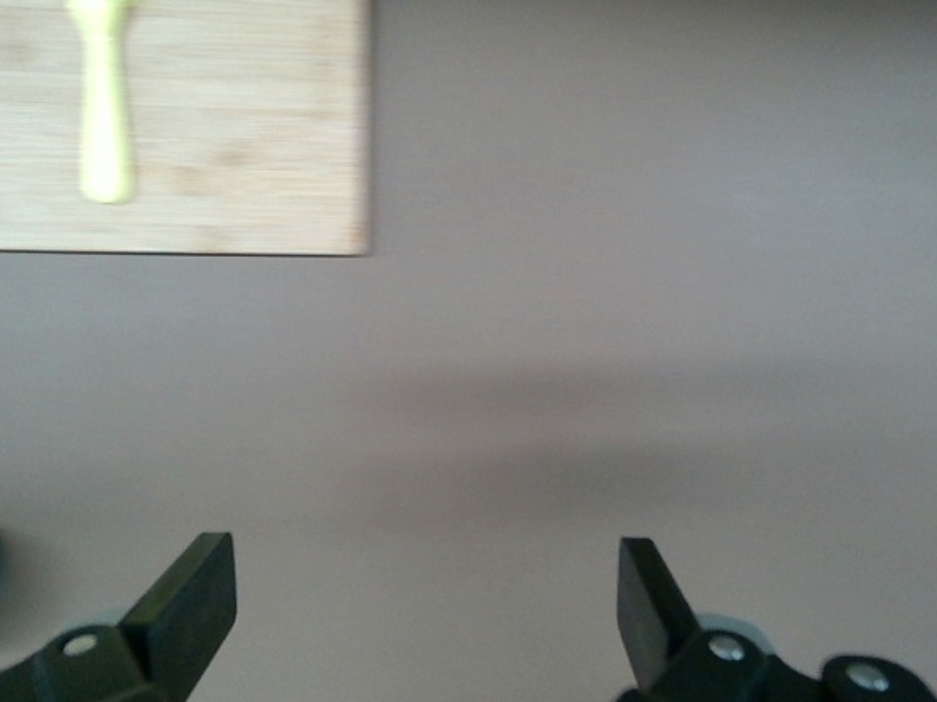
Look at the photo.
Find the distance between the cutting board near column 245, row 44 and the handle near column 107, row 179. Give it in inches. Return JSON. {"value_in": 5.0}
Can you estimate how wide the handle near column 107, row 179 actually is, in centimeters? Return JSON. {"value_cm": 2.8}
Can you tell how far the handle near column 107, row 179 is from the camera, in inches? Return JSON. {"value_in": 16.7}
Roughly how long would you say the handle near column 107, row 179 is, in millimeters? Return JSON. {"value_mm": 108}
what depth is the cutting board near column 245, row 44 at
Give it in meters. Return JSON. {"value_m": 0.430}
